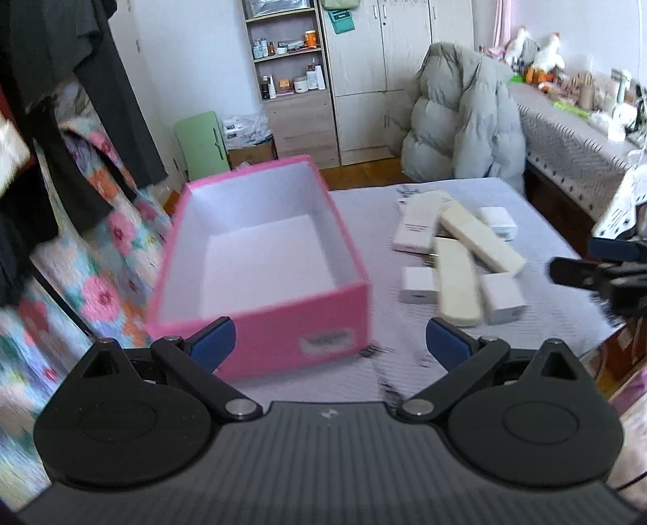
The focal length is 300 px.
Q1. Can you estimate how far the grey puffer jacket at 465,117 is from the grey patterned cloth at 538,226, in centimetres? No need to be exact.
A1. 60

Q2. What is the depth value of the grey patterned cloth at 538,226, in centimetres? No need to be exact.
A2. 43

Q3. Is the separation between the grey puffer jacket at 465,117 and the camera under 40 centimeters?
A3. No.

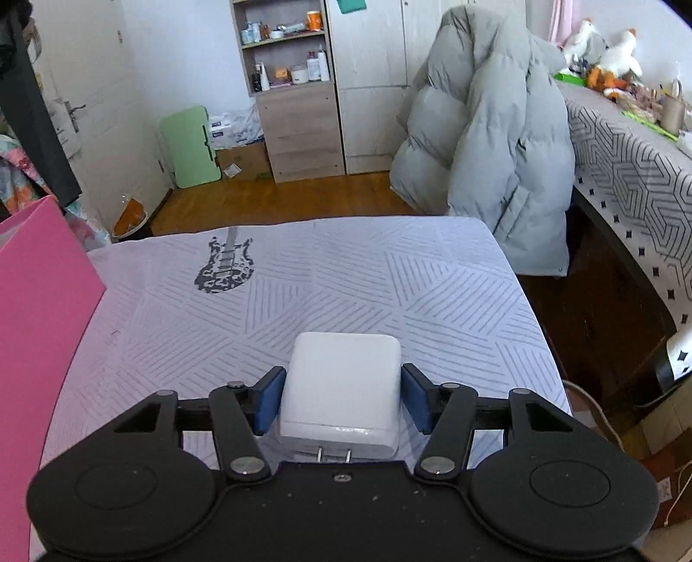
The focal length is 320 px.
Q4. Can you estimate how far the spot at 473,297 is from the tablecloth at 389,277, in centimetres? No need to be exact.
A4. 6

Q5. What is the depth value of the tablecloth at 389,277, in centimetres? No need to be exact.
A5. 22

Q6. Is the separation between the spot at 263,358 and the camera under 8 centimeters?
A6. No.

